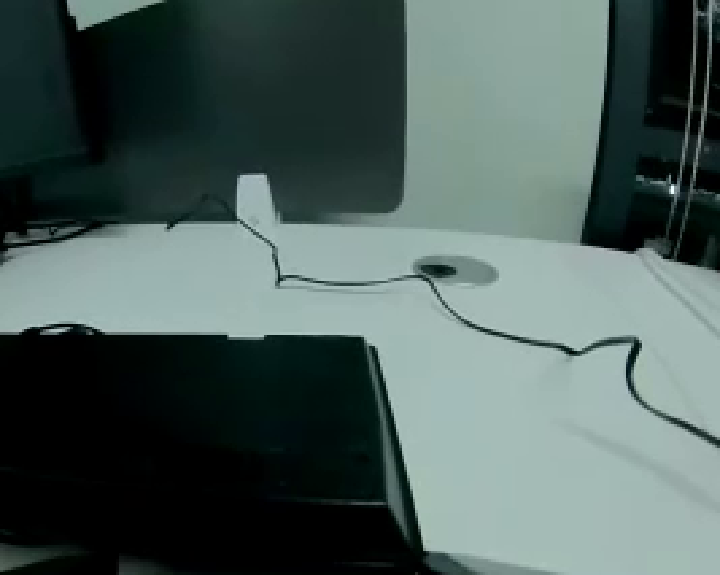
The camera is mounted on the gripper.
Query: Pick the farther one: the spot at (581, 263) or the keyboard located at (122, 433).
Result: It would be the spot at (581, 263).
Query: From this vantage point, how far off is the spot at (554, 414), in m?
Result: Looks like 0.179m.
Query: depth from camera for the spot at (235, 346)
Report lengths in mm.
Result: Estimated at 131mm.
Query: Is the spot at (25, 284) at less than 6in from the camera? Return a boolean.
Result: False
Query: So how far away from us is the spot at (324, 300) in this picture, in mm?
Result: The spot at (324, 300) sits about 276mm away.
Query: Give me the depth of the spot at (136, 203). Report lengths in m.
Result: That's 0.480m.
